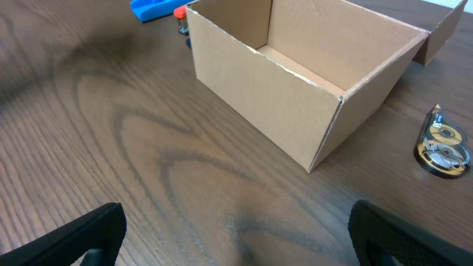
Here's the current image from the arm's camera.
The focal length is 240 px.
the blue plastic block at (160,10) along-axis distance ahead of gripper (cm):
40
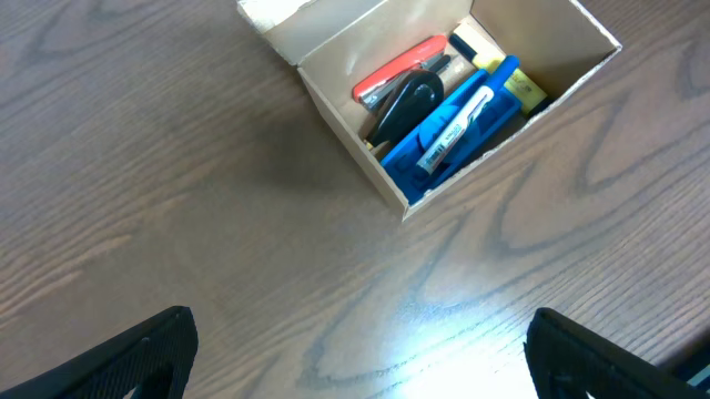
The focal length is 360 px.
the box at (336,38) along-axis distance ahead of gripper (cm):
22
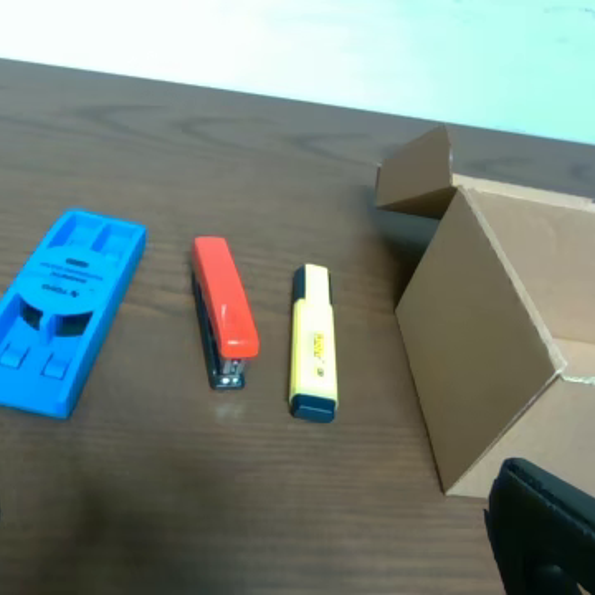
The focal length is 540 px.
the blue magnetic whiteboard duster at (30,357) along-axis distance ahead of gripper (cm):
16
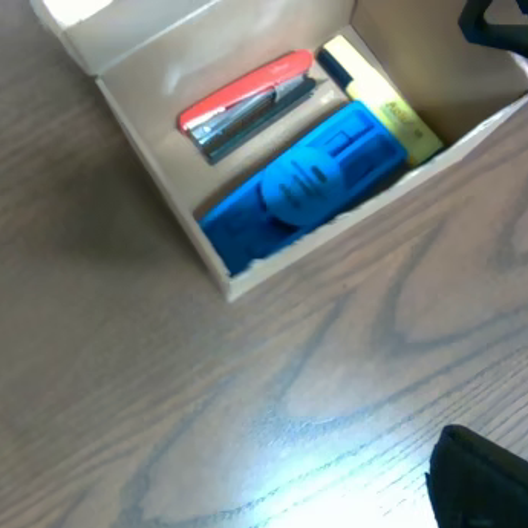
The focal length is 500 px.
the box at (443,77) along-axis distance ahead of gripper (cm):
25
